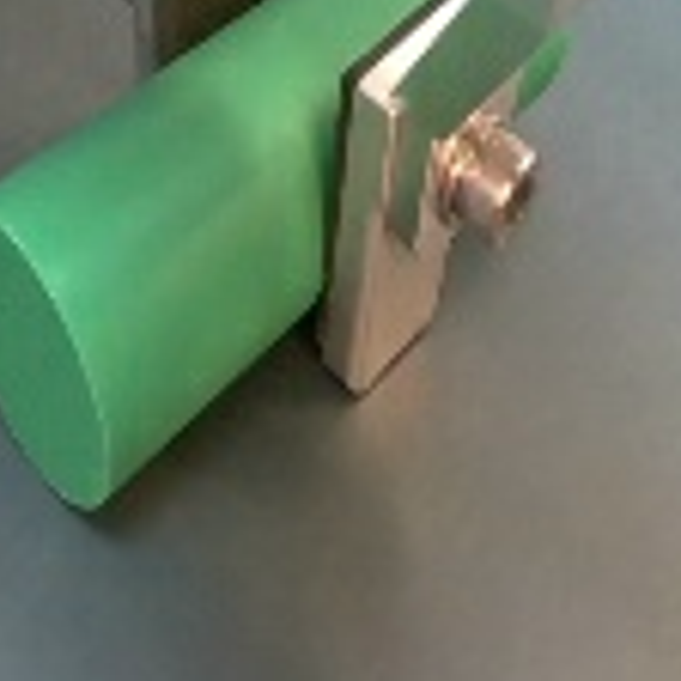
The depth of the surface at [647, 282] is 16.3 centimeters.
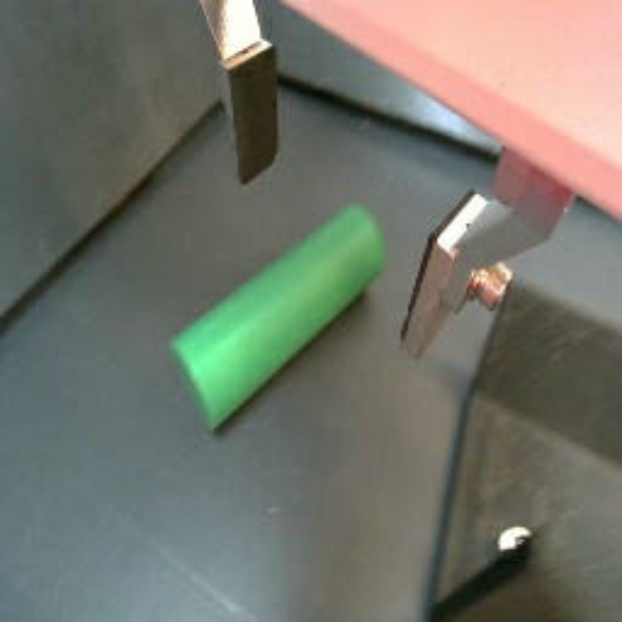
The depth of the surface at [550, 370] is 15.8 centimeters.
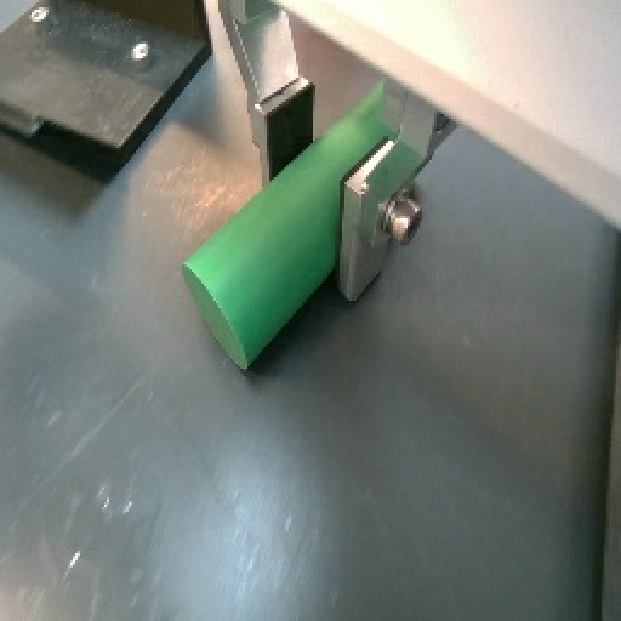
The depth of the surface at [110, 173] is 17.6 centimeters.
